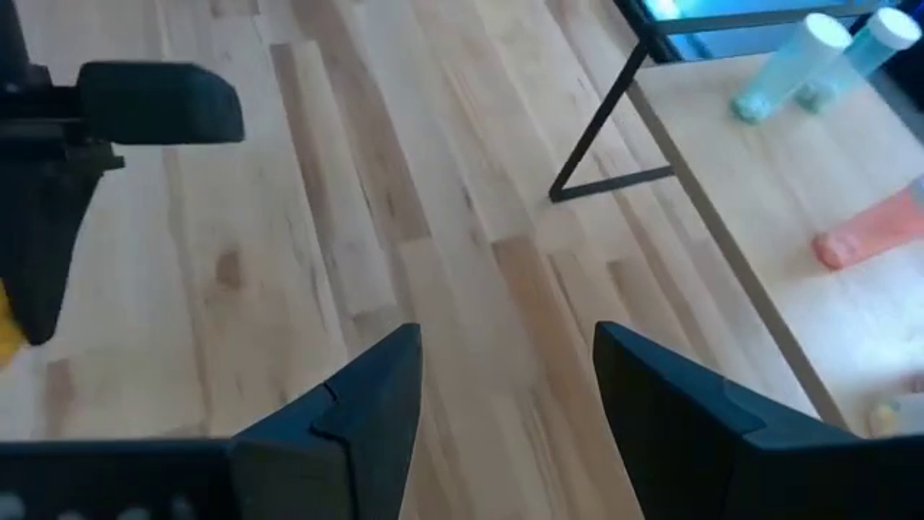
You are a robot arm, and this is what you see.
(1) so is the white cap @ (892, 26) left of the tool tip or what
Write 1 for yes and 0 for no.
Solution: 0
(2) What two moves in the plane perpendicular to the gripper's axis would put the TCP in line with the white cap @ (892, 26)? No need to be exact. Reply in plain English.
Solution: You'd move 23 cm to the right and 9 cm up.
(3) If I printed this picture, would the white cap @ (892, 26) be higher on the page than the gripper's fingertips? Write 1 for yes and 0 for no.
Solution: 1.
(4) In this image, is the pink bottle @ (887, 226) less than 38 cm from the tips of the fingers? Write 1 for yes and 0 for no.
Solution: 1
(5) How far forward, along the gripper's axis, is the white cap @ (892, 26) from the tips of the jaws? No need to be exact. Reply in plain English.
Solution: 20 cm.
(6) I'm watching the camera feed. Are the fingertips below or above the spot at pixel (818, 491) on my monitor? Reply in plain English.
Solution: The fingertips appear above the spot at pixel (818, 491) in the picture.
